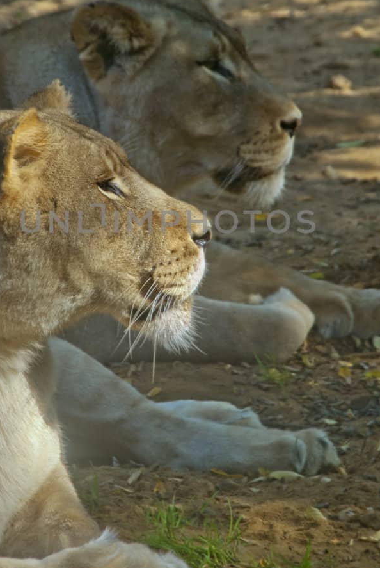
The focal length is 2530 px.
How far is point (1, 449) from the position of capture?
23.2ft

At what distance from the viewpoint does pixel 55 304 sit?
6.90 meters

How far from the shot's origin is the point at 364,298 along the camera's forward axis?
34.7 ft

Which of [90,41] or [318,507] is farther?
[90,41]

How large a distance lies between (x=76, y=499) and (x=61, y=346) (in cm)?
182

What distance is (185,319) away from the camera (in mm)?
7748

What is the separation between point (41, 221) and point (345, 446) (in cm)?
230

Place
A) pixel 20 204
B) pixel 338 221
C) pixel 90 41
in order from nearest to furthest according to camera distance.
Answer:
pixel 20 204 → pixel 90 41 → pixel 338 221

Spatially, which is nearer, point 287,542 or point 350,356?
point 287,542

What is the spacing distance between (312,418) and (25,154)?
276 centimetres

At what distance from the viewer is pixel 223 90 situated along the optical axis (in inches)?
421

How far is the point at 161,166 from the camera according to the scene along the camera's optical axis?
10631 mm

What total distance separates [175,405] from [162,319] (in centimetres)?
168

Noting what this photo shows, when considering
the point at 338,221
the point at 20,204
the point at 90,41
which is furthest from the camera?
the point at 338,221

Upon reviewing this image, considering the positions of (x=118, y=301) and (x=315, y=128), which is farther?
(x=315, y=128)

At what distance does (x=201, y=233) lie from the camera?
772cm

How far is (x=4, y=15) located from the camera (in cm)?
1738

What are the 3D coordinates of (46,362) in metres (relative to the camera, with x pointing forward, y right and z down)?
(7.47, -0.42, 0.23)

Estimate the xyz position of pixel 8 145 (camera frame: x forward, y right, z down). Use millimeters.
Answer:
(6590, -474, -363)

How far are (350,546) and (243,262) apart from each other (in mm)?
3742

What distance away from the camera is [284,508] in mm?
7899

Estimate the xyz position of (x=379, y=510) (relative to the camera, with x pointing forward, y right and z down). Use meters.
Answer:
(7.84, 0.58, 0.70)

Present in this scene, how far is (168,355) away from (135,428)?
171 cm
